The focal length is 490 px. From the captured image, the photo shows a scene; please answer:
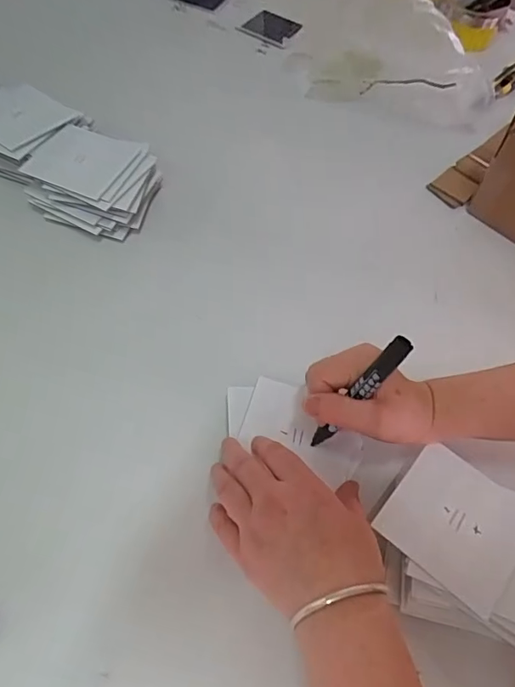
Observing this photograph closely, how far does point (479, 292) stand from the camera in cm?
55.4

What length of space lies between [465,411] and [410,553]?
0.109 metres

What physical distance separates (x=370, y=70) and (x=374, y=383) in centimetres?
52.4

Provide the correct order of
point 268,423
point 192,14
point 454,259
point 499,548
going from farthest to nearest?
point 192,14 → point 454,259 → point 268,423 → point 499,548

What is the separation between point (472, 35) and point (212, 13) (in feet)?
1.369

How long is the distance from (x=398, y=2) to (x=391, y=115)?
0.440 ft

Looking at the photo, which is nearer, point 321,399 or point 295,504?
point 295,504

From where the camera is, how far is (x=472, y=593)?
12.72 inches

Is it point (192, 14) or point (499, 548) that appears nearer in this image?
point (499, 548)

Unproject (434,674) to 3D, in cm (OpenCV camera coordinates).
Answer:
(12.2, 22.7, 33.6)

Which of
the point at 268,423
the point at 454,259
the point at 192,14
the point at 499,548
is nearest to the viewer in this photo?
the point at 499,548

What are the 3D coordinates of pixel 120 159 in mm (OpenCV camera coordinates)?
(-150, -201, 535)

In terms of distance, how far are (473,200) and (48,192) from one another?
0.480 m

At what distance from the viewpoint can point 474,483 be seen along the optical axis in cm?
36.4

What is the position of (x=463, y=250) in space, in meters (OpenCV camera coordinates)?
(0.240, -0.108, 0.570)

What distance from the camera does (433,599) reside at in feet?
1.088

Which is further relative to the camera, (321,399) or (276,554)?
(321,399)

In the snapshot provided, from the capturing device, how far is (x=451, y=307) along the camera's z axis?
553 mm

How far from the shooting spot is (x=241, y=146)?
0.851m

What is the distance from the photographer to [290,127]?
0.738 metres

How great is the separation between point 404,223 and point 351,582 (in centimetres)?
44.0

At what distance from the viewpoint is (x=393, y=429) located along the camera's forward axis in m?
0.348

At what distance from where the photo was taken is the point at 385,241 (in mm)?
580
